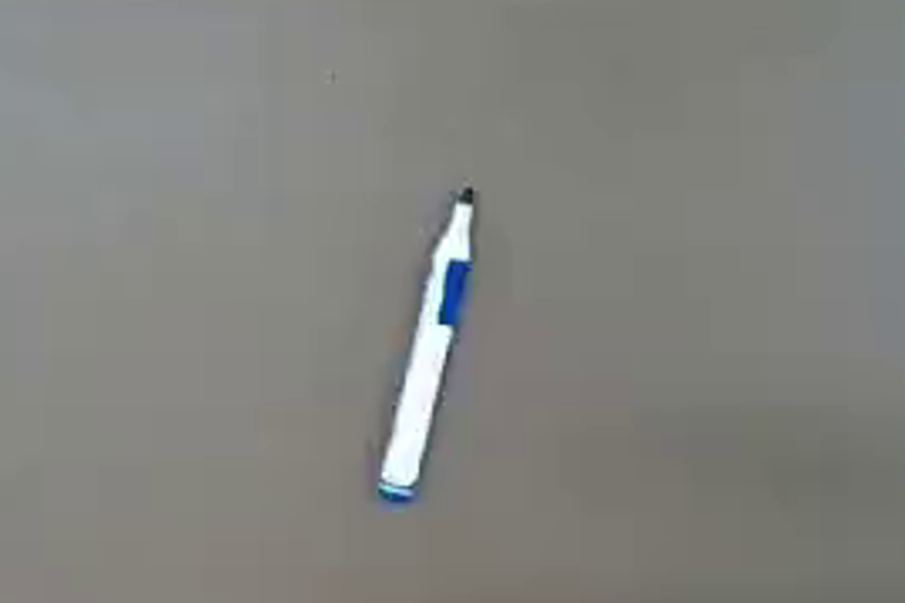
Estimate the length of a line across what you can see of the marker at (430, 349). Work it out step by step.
True size ~ 13.4 cm
Opposite edges: (394, 499), (468, 194)
Size in pixels = sqrt((468 - 394)**2 + (499 - 194)**2) = 314 px
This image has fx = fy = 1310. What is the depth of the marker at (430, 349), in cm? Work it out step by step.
Distance from the camera = focal length * true size / size in pixels = 1310 * 13.4 / 314 = 55.9 cm
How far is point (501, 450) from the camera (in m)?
0.570
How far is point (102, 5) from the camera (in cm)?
55.1
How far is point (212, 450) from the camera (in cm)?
57.8
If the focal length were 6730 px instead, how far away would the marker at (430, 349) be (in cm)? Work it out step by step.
Distance from the camera = focal length * true size / size in pixels = 6730 * 13.4 / 314 = 287.2 cm
